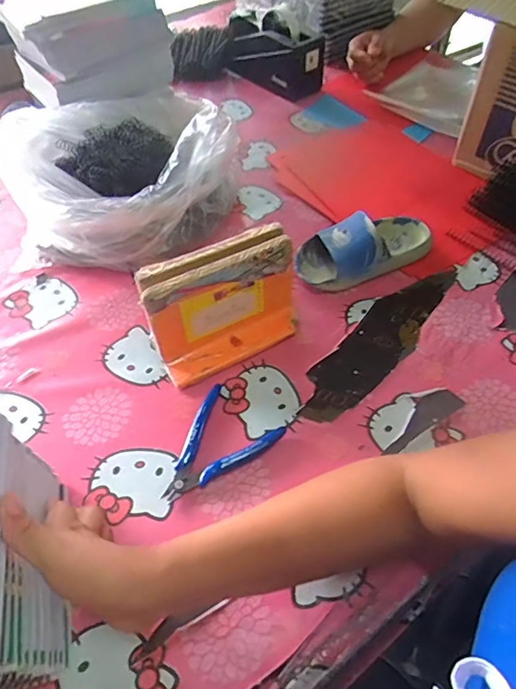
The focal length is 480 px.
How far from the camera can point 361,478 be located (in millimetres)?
348

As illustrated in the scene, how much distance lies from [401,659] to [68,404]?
0.41m

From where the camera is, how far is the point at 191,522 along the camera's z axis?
416mm

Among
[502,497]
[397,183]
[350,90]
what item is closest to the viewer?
[502,497]

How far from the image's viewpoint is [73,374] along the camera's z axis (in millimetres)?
513

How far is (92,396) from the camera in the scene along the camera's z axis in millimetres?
494

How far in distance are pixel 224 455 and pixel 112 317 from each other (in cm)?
22.5

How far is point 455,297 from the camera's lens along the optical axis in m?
0.56

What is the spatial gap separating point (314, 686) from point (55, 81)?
0.79 metres

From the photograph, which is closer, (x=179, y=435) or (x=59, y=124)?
(x=179, y=435)

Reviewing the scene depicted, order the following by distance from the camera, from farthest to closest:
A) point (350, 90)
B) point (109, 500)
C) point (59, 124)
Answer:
point (350, 90), point (59, 124), point (109, 500)

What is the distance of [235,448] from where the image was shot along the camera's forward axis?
454mm

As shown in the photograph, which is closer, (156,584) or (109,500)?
(156,584)

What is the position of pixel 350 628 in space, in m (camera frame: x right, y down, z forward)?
(0.069, 0.214, 0.359)

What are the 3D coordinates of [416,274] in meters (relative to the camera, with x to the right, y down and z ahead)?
(0.196, -0.087, 0.588)

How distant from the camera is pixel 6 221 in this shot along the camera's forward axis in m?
0.67

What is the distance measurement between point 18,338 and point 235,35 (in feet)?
2.44

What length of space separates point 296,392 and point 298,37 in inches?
26.92

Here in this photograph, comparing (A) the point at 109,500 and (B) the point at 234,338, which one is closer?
(A) the point at 109,500

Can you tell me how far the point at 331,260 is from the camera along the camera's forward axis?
58.2 centimetres

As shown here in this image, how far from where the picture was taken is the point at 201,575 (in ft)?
1.01

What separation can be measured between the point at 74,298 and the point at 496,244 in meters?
0.54

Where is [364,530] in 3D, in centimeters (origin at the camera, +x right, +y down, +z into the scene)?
(7.7, 13.4, 34.3)
